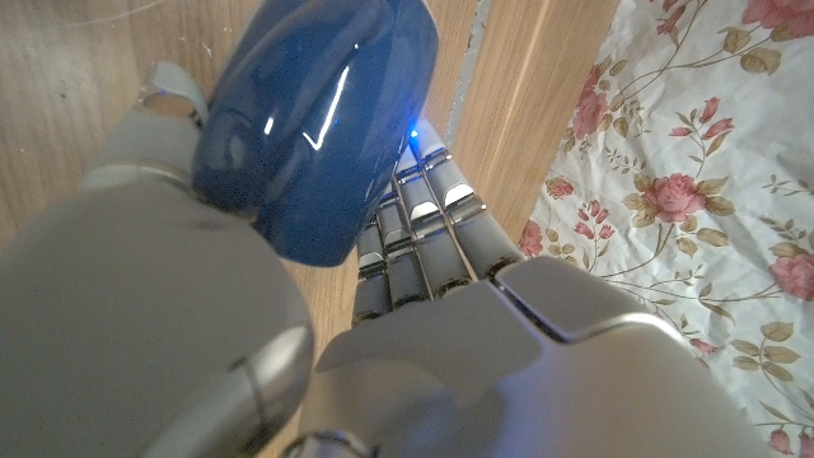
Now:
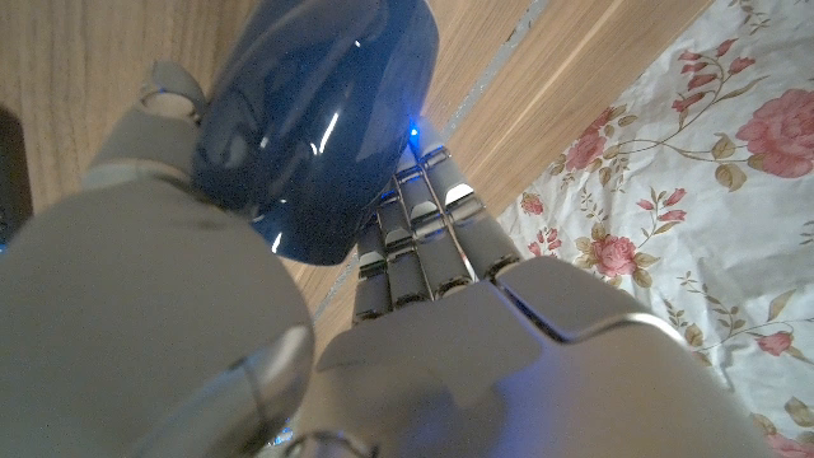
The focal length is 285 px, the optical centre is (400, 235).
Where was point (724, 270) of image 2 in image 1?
[812, 154]
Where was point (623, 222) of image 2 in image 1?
[665, 159]
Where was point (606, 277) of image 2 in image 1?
[676, 224]
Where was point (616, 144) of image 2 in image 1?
[618, 93]
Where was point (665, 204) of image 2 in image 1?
[703, 121]
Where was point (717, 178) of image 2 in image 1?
[747, 69]
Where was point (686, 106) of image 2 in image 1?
[672, 25]
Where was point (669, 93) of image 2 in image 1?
[648, 24]
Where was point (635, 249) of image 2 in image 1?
[694, 181]
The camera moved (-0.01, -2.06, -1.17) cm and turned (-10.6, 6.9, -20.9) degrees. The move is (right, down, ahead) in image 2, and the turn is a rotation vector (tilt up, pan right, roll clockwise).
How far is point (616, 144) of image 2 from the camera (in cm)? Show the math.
Match in image 1: (618, 93)
Lens distortion: small, but non-square pixels can throw off triangulation
Depth ≈ 41.9 cm
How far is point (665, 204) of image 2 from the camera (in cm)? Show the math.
Match in image 1: (703, 121)
Lens distortion: small, but non-square pixels can throw off triangulation
Depth ≈ 36.6 cm
